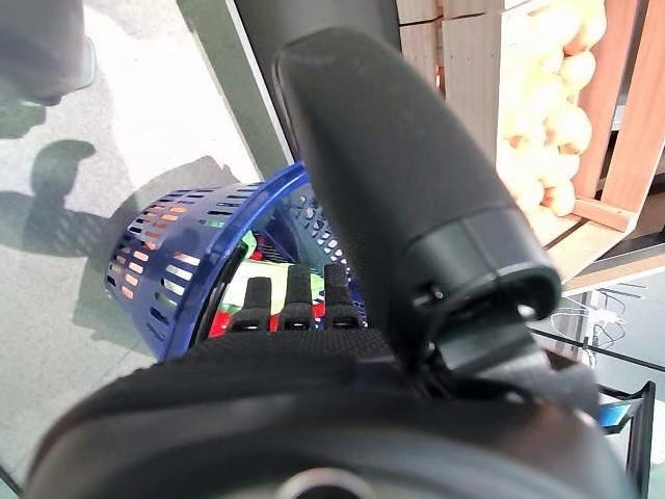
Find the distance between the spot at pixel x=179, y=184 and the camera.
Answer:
The depth is 52.2 centimeters.
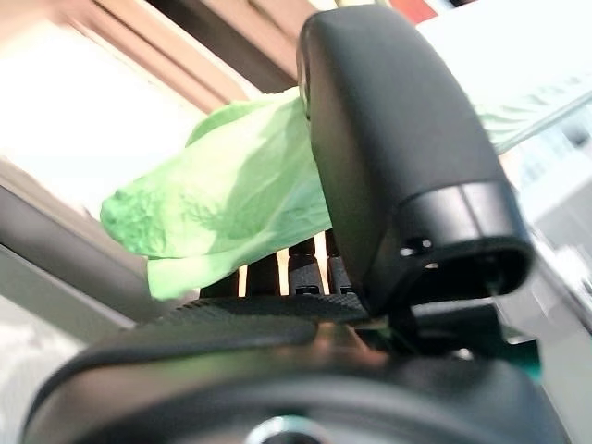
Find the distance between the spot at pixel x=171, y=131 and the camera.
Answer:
The depth is 49.6 centimeters.
